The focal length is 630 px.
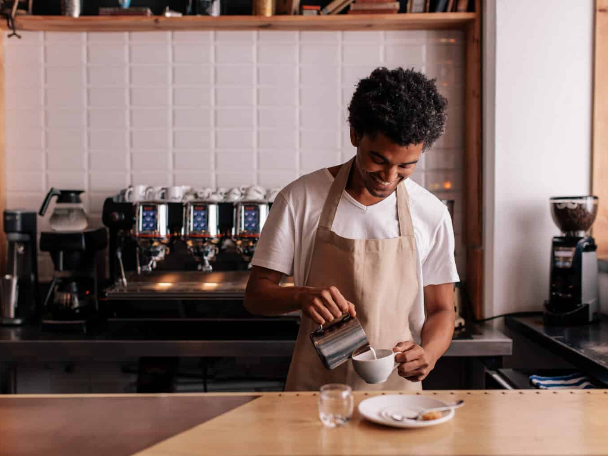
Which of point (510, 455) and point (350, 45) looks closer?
point (510, 455)

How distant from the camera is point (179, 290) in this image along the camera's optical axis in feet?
8.79

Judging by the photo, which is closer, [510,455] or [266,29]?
[510,455]

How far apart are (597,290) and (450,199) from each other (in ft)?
2.87

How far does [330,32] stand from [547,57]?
105 cm

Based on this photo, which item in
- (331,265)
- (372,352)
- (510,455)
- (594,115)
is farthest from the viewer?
(594,115)

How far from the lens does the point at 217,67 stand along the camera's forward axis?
3.24m

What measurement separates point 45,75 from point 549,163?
2532 millimetres

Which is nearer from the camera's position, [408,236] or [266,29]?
[408,236]

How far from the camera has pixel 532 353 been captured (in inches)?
120

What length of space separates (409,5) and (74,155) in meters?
1.86

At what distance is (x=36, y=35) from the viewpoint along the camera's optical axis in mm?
3221

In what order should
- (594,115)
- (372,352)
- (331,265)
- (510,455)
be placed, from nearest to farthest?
(510,455) → (372,352) → (331,265) → (594,115)

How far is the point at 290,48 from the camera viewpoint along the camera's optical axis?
10.6 ft

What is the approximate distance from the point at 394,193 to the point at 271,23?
1579 millimetres

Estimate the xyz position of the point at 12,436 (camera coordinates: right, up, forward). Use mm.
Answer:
(-612, -437, 1322)

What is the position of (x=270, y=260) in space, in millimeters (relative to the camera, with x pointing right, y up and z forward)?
(-94, -92, 1784)

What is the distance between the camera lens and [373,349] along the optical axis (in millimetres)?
1635

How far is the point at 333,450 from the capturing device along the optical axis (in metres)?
1.19

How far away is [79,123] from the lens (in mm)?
3246

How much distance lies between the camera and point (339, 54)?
3235 mm

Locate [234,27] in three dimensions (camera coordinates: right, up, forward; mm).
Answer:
(-351, 1008, 3176)

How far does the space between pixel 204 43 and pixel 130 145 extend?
2.13 ft
